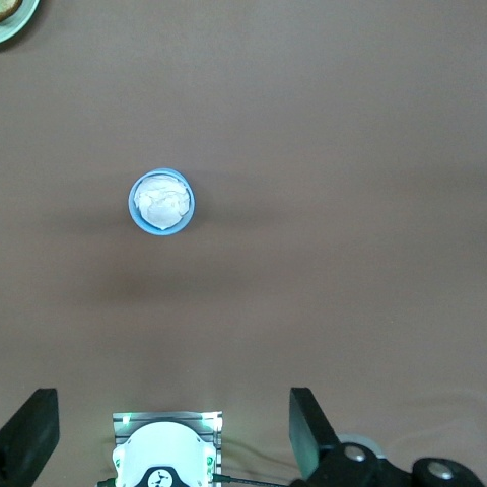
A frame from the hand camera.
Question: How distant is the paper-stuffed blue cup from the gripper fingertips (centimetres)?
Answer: 35.9 cm

